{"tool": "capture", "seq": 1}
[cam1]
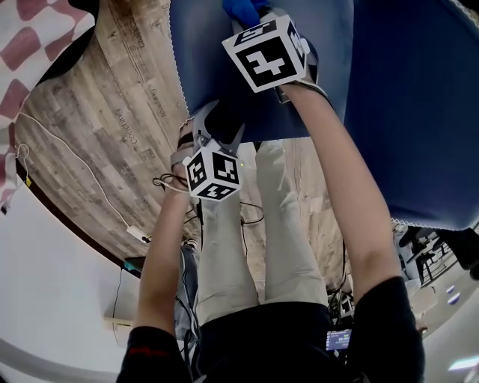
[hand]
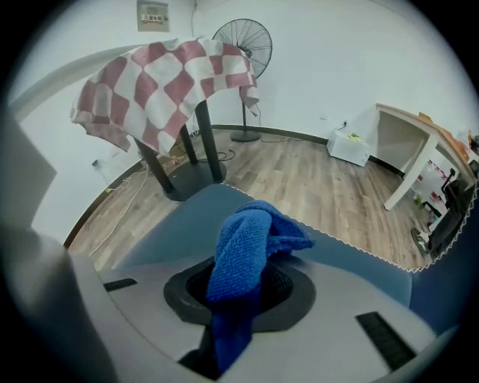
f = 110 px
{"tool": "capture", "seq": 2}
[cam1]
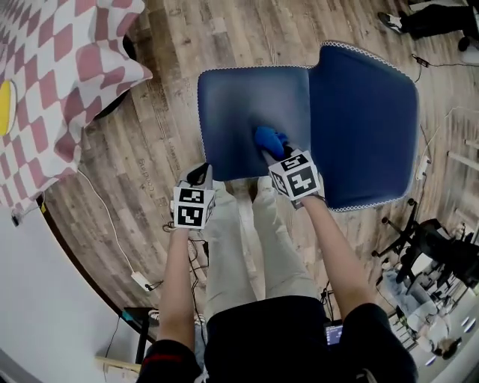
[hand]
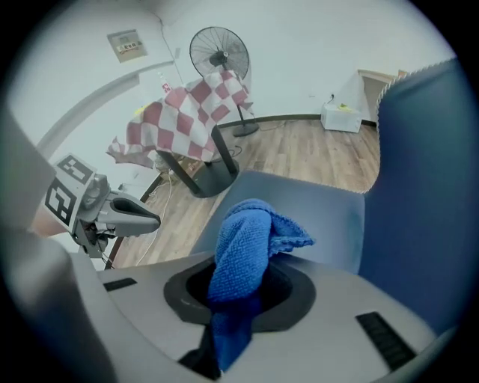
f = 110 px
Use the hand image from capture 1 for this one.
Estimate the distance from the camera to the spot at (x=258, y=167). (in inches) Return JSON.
{"answer_in": 38.7}
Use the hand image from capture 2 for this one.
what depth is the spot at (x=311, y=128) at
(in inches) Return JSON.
{"answer_in": 47.5}
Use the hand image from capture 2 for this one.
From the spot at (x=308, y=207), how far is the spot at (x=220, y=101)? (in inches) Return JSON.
{"answer_in": 20.3}
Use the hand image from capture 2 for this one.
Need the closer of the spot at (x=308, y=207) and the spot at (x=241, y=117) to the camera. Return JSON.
{"answer": "spot at (x=308, y=207)"}
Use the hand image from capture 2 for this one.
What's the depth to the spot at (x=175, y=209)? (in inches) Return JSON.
{"answer_in": 41.1}
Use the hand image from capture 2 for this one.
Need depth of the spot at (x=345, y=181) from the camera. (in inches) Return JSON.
{"answer_in": 26.7}
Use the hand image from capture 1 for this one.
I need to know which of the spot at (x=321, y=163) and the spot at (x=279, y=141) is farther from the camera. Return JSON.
{"answer": "spot at (x=279, y=141)"}
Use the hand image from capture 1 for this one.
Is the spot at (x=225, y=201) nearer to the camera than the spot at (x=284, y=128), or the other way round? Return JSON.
{"answer": "spot at (x=225, y=201)"}
